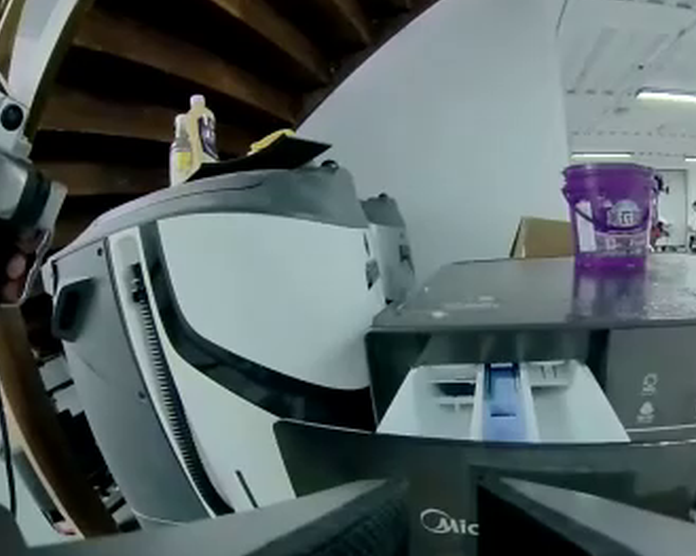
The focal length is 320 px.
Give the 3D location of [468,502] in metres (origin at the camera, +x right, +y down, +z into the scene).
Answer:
(0.051, 0.104, 0.118)

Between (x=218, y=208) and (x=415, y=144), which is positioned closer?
(x=218, y=208)

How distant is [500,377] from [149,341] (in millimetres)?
546

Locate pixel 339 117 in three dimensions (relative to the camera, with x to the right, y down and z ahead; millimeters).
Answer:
(-76, -871, 1731)

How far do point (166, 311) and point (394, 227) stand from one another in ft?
3.26

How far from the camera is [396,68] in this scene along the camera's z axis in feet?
5.20

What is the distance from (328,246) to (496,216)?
50.05 inches

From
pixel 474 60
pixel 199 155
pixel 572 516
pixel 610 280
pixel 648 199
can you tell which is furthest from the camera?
pixel 474 60

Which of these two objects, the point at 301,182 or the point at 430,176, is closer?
the point at 301,182

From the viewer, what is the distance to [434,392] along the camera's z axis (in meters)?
0.27

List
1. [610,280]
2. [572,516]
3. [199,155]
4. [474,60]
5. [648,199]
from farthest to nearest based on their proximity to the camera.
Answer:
[474,60] → [199,155] → [648,199] → [610,280] → [572,516]

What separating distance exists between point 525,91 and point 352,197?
1367mm

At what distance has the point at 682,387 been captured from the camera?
0.15m

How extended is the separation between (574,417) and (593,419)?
0.087 feet

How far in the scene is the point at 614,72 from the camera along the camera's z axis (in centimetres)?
240.2

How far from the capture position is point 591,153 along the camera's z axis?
406.5 centimetres

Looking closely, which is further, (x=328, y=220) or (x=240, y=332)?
(x=328, y=220)

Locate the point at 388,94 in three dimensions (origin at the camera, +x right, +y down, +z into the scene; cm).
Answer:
(16.6, -97.7, 162.2)

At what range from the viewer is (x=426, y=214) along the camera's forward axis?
164.9 centimetres

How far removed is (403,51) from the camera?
155.5cm

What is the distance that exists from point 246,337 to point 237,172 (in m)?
0.28

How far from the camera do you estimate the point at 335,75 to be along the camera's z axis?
167.7cm

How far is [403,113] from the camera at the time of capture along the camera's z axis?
5.296ft
